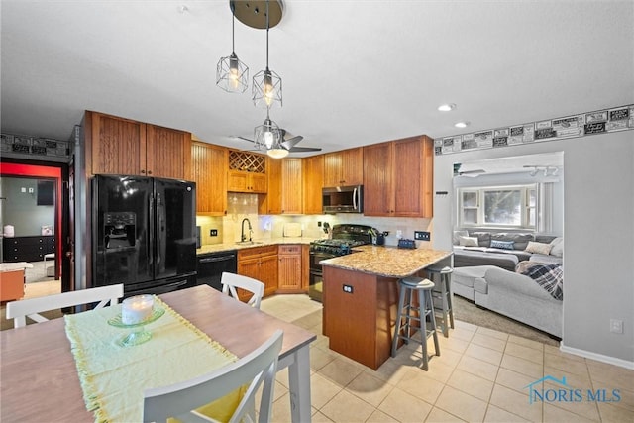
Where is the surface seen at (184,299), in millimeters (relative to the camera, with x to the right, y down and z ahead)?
(-894, 596, 1757)

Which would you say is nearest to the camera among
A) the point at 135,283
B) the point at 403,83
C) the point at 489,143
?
the point at 403,83

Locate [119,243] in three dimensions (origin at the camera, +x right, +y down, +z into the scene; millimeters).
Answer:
(-1921, 308, 2527)

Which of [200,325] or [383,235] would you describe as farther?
[383,235]

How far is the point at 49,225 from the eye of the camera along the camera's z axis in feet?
24.1

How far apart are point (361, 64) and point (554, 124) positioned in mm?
2420

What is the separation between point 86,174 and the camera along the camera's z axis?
2443 millimetres

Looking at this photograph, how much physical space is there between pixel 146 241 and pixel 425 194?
10.9 feet

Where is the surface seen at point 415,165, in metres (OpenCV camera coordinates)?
(1.31, -0.61, 3.46)

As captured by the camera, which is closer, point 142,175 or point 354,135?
point 142,175

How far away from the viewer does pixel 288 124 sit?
2887mm

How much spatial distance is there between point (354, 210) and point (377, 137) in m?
1.14

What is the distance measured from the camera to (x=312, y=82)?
6.31ft

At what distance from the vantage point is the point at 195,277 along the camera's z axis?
122 inches

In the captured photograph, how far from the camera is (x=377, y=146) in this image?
379 centimetres

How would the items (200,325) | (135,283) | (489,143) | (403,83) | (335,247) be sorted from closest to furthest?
(200,325) → (403,83) → (135,283) → (489,143) → (335,247)

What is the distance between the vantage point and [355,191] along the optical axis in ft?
13.1

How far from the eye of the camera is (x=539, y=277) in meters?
3.09

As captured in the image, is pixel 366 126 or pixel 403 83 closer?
pixel 403 83

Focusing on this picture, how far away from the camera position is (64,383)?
887mm

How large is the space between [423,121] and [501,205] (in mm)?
3230

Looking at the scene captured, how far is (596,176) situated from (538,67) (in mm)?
1576

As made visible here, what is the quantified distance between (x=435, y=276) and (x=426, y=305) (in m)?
0.63
